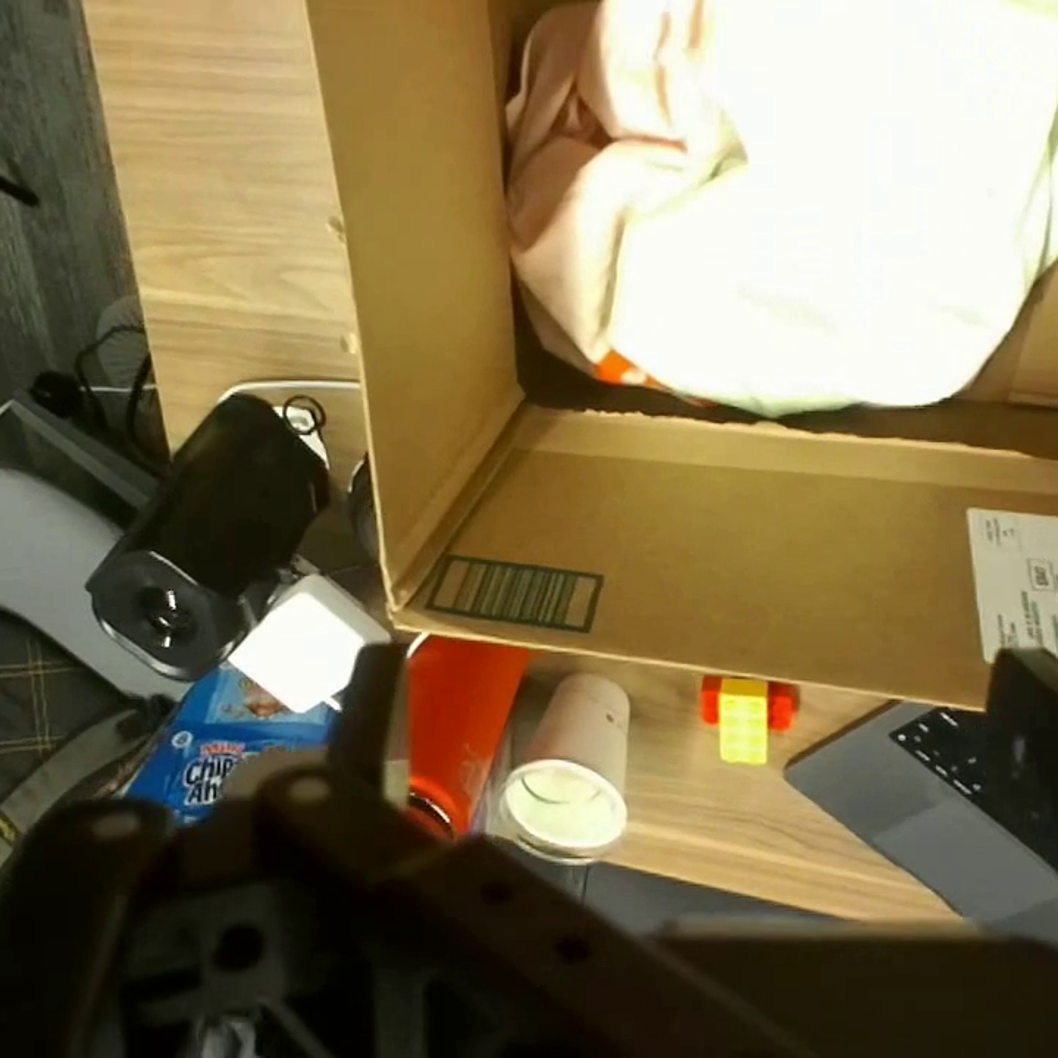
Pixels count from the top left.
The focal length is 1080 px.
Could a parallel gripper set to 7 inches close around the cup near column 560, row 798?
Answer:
Yes
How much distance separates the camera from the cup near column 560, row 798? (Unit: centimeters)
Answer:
Close to 78.6 centimeters.
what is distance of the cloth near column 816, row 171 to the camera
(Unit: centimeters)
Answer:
50.3 centimeters.
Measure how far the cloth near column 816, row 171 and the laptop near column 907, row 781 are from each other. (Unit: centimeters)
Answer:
Straight line: 48.5 centimeters.
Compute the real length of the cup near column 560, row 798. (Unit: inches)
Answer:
Looks like 5.3 inches.
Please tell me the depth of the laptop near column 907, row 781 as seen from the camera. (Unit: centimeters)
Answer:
79.8 centimeters or so.
